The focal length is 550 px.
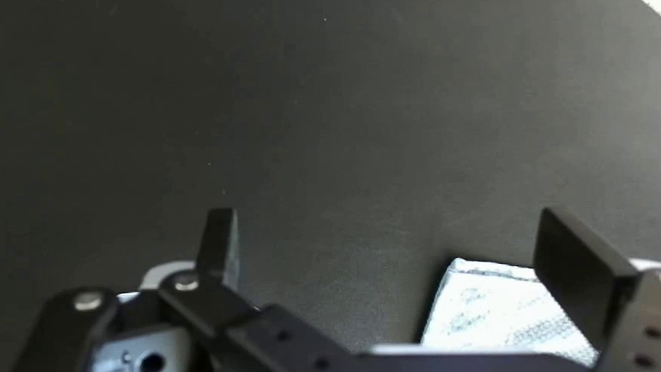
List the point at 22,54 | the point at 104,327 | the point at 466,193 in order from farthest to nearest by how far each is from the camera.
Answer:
the point at 466,193
the point at 22,54
the point at 104,327

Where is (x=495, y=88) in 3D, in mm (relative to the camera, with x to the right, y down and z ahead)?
(124, -74, 430)

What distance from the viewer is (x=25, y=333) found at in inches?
15.61

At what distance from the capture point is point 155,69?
38.2 centimetres

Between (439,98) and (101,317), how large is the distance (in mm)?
358

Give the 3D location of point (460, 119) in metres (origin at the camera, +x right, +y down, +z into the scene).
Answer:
(0.097, -0.050, 0.429)

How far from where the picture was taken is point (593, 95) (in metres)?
0.44

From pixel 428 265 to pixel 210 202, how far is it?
0.18 m

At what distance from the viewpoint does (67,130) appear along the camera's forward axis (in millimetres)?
379

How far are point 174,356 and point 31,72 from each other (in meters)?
0.33

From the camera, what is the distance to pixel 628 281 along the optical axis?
0.13 metres

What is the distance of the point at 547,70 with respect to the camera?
17.09 inches

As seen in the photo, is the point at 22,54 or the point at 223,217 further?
the point at 22,54

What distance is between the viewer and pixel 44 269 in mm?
392

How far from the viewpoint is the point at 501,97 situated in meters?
0.43

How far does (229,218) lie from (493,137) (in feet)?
1.09

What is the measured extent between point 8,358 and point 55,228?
106 millimetres

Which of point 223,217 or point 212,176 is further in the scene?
point 212,176

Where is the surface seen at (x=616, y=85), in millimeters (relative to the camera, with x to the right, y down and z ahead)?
(218, -78, 446)

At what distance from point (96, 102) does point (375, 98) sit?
0.660ft

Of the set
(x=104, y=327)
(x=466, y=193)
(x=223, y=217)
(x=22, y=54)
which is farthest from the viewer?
(x=466, y=193)

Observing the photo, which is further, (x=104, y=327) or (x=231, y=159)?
(x=231, y=159)

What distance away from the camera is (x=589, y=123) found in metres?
0.45
